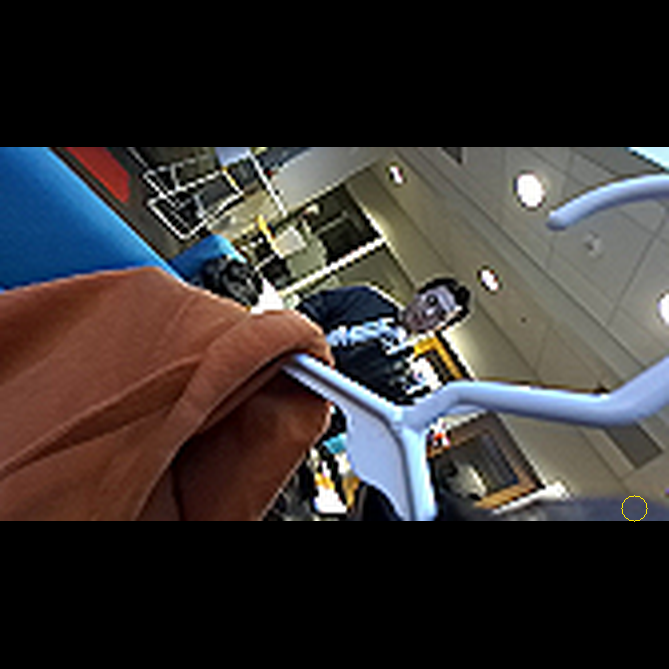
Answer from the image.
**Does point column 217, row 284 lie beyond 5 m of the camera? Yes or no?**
no

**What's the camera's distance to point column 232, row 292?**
1.87 m

